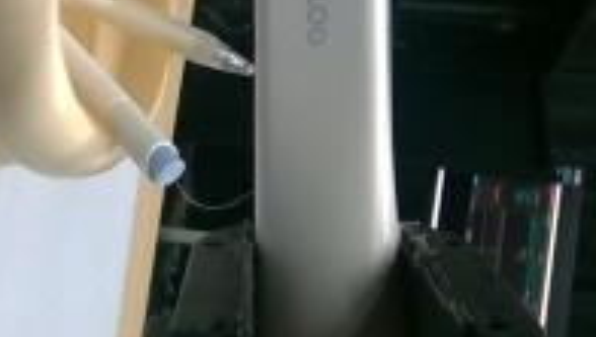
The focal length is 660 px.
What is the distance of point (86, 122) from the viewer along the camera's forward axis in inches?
7.45

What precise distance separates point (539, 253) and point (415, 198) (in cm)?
31.9

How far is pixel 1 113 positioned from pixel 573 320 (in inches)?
80.51

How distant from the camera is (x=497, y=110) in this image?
1825 millimetres

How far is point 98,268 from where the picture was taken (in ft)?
1.33

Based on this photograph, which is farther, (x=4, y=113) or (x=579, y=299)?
(x=579, y=299)

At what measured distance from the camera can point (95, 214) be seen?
39.9cm

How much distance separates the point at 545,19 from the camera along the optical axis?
1959 mm

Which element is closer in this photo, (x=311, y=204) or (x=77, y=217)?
(x=311, y=204)

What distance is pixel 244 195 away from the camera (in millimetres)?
1780

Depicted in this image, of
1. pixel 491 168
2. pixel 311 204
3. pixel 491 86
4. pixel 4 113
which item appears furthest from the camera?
pixel 491 86

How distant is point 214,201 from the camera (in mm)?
1783

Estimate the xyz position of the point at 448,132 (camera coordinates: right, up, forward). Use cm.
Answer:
(38.8, 8.9, 175.4)

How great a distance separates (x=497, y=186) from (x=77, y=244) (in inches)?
54.44

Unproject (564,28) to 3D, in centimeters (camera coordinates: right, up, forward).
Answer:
(72.3, 37.5, 188.5)

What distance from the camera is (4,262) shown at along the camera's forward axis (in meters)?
0.31

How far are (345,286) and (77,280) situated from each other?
1.094 feet

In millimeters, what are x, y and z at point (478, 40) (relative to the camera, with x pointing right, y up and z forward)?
(527, 367, 2011)

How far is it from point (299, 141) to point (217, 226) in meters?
1.71

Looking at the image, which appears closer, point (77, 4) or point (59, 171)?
point (59, 171)

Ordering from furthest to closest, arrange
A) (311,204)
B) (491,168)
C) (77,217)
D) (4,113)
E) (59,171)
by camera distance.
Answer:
(491,168)
(77,217)
(59,171)
(4,113)
(311,204)

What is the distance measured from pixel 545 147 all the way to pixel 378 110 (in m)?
1.74

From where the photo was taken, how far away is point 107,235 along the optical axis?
0.42 meters
